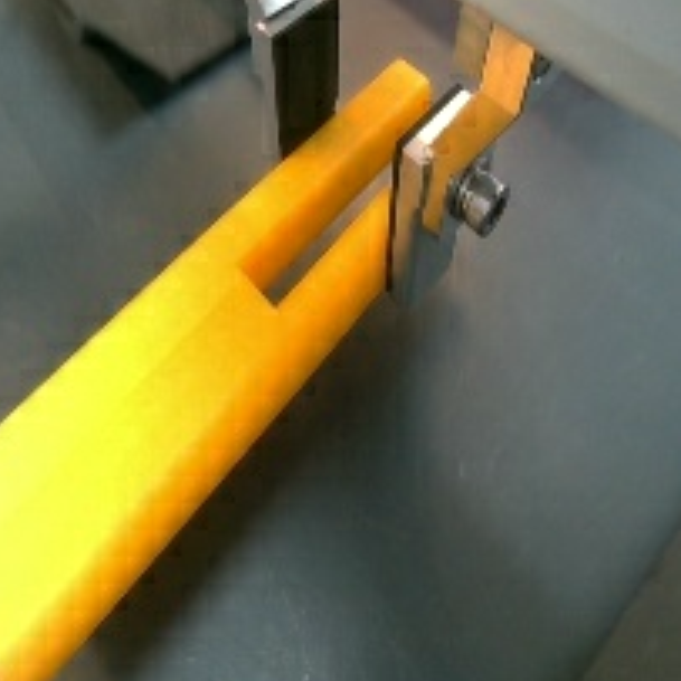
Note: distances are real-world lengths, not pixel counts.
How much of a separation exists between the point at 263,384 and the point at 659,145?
0.17 meters

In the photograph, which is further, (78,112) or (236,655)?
(78,112)

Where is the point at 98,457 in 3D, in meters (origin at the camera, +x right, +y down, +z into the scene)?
(-0.047, 0.017, 0.101)

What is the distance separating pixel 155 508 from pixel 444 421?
0.269 ft

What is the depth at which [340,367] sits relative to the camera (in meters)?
0.16

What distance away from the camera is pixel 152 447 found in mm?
103

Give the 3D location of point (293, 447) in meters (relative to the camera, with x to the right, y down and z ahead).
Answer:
(-0.013, 0.022, 0.147)

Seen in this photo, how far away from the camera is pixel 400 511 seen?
0.457 feet

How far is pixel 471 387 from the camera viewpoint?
0.506 feet

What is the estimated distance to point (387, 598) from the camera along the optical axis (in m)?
0.13

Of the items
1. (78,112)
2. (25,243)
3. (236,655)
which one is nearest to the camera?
(236,655)

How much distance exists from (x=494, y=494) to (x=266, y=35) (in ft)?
0.35

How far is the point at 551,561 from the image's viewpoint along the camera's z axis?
0.436 feet

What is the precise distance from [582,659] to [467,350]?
6.7 centimetres

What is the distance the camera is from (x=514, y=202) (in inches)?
7.29

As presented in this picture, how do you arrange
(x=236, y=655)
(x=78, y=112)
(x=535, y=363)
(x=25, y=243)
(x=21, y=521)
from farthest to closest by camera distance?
(x=78, y=112), (x=25, y=243), (x=535, y=363), (x=236, y=655), (x=21, y=521)

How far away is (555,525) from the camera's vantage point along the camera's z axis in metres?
0.14

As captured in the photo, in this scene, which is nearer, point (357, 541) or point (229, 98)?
point (357, 541)

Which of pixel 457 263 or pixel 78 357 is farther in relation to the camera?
pixel 457 263

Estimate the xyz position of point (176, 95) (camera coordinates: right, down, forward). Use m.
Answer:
(-0.069, -0.077, 0.215)

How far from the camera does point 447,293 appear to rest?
0.17 m

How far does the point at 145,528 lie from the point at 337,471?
0.06 meters

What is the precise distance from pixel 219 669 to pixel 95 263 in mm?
110
